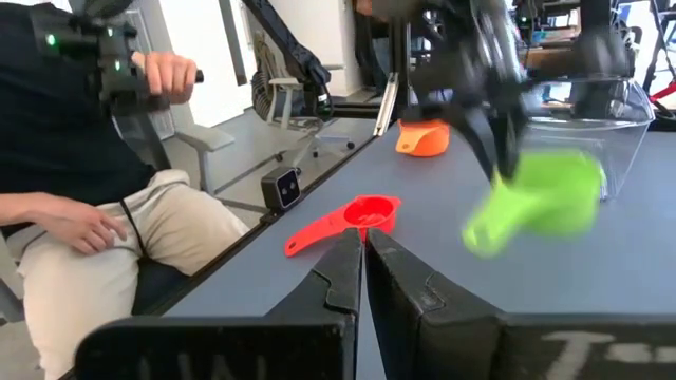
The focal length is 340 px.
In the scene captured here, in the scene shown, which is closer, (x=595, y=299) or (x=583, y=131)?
(x=595, y=299)

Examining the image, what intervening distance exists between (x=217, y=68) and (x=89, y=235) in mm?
3058

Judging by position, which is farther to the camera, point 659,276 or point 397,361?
point 659,276

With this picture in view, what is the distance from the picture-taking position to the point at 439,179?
466mm

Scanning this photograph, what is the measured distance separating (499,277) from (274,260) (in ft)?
0.70

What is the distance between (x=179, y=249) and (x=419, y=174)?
16.65 inches

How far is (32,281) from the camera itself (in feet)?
1.55

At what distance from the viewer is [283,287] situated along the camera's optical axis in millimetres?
319

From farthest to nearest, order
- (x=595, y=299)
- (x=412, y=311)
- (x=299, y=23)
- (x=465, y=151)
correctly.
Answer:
(x=299, y=23)
(x=465, y=151)
(x=595, y=299)
(x=412, y=311)

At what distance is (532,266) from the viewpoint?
30.2 centimetres

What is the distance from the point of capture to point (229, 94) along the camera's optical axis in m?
3.33

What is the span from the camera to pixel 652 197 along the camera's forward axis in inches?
14.47

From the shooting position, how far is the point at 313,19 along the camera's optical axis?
10.874 ft

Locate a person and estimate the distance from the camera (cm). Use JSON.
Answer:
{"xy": [86, 158], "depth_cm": 55.4}

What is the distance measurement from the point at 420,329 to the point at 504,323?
0.080 ft

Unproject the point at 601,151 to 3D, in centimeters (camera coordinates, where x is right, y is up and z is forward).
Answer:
(29.9, 4.5, 38.4)

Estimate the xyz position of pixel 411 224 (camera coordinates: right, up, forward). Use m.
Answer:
(0.083, -0.037, 0.383)

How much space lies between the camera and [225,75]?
326.1 centimetres
